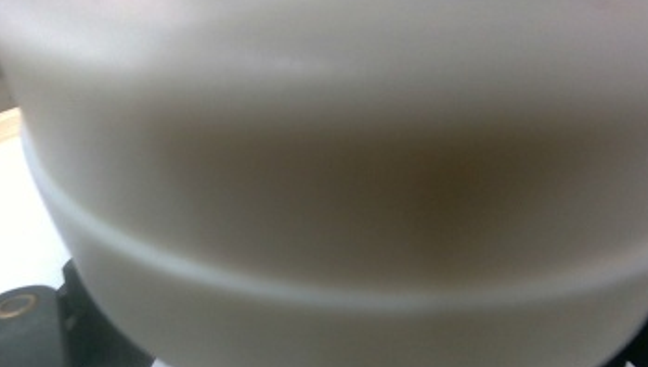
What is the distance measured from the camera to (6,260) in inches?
6.33

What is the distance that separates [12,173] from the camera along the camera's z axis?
0.206 meters

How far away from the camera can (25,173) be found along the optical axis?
0.206 meters

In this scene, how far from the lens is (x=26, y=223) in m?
0.177

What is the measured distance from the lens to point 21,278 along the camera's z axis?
0.504 ft

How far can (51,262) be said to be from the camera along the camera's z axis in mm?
160

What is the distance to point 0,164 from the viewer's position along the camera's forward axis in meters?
0.213

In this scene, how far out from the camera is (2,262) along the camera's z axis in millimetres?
160
